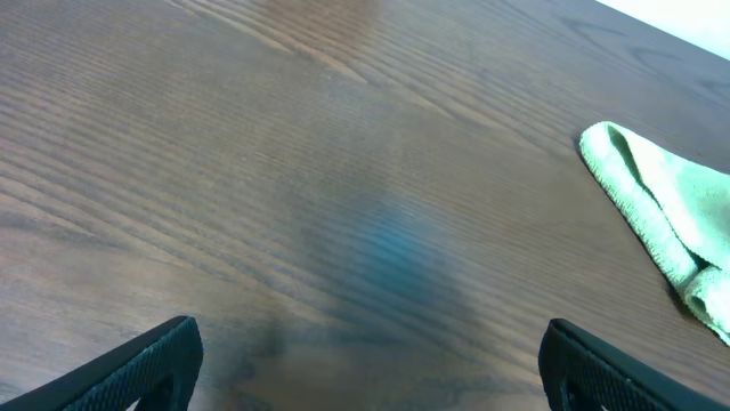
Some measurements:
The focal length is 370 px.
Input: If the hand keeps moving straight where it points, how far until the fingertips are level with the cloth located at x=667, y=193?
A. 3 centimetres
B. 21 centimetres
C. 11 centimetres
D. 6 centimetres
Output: B
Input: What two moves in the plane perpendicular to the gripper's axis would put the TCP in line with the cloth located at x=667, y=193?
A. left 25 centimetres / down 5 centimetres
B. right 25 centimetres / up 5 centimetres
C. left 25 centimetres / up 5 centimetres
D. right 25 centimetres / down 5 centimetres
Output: D
